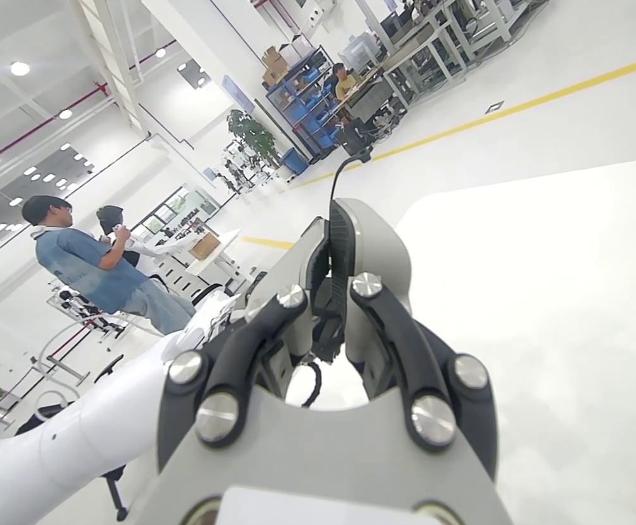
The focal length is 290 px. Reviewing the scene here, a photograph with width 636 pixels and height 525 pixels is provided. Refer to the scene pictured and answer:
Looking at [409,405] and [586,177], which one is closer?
[409,405]

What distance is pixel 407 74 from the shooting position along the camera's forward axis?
3.522 metres

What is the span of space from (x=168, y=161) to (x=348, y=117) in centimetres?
433.1

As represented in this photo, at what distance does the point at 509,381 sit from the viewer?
1.050 feet

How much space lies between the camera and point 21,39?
364.1 centimetres

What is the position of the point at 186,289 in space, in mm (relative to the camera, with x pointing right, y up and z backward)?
(-1548, -281, -3501)

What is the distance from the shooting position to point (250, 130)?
5150mm

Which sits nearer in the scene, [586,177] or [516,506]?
[516,506]

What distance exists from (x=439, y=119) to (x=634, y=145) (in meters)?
1.909

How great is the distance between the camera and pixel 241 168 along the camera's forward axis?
19.268 feet

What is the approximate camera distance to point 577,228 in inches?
14.33

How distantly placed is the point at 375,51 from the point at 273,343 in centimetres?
473.8

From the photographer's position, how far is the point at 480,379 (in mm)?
73

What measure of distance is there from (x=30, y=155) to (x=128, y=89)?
208.8 centimetres

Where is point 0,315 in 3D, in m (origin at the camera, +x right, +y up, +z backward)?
(-5.225, -0.805, -5.080)

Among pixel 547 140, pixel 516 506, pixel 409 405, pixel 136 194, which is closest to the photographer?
pixel 409 405

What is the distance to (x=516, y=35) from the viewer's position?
9.049 feet

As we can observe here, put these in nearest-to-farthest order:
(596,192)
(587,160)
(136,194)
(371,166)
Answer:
(596,192) < (587,160) < (371,166) < (136,194)

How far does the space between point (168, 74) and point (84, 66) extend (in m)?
1.410

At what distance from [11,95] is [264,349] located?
678.4 cm

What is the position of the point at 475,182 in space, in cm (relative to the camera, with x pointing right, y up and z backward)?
(100.7, 51.8, -169.7)

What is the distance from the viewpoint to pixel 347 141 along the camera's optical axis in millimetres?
3836

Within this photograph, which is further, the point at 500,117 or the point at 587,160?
the point at 500,117
